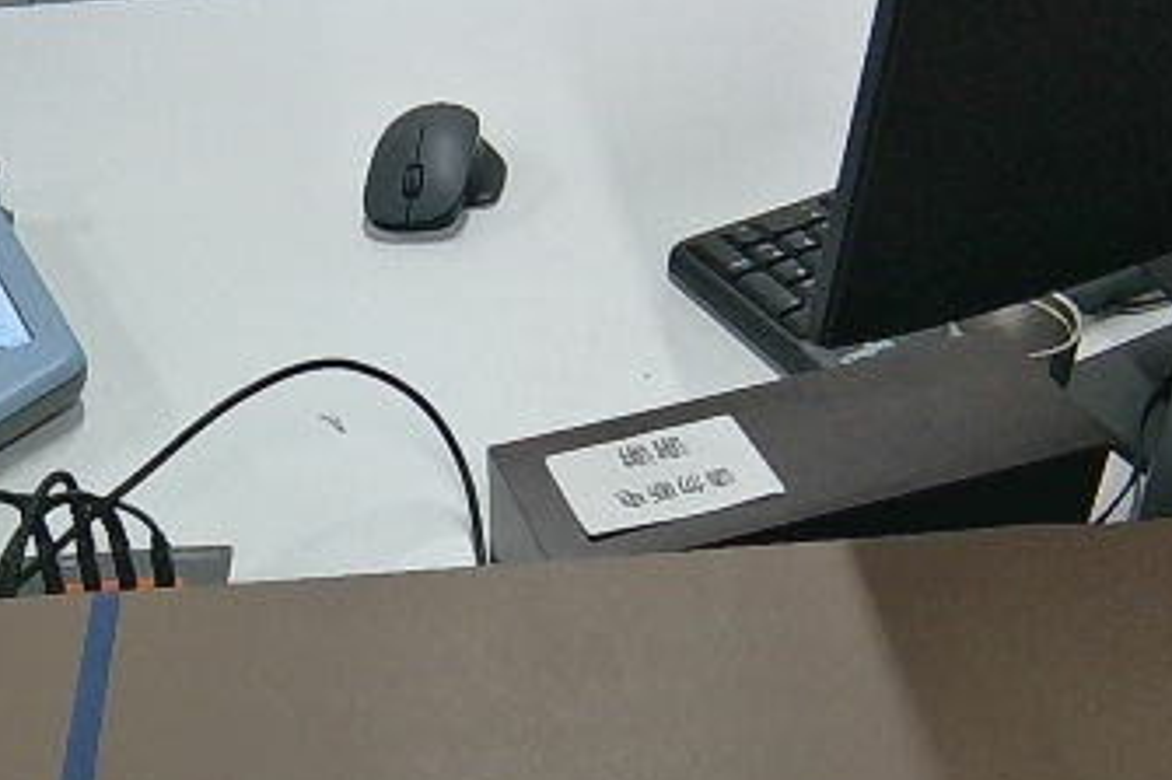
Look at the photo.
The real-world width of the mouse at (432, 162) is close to 78 mm.
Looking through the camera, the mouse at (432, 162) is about 879 mm away.
